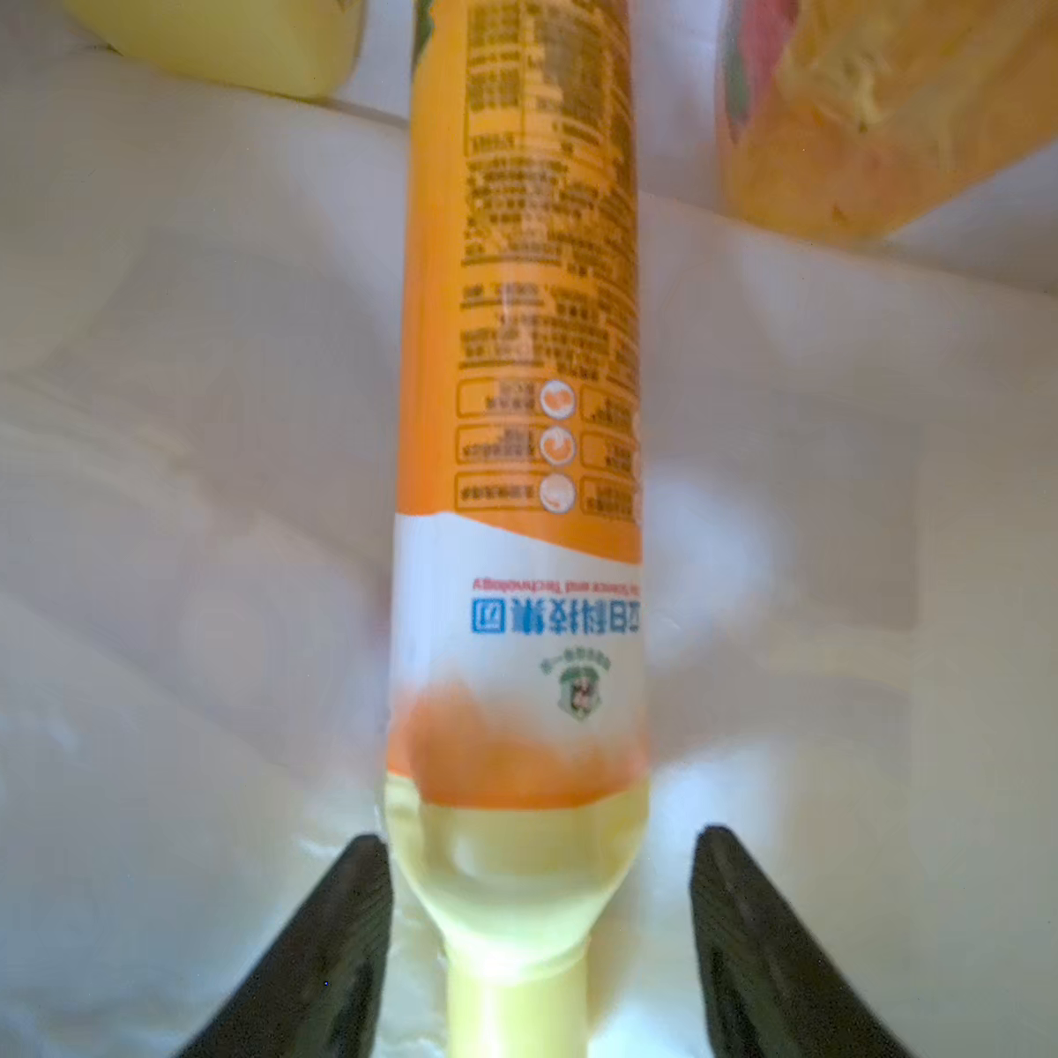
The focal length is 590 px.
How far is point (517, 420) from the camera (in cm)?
11.0
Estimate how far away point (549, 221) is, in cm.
11.3
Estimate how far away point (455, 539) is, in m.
0.109
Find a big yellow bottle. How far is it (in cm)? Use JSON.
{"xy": [517, 200], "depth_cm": 11.3}
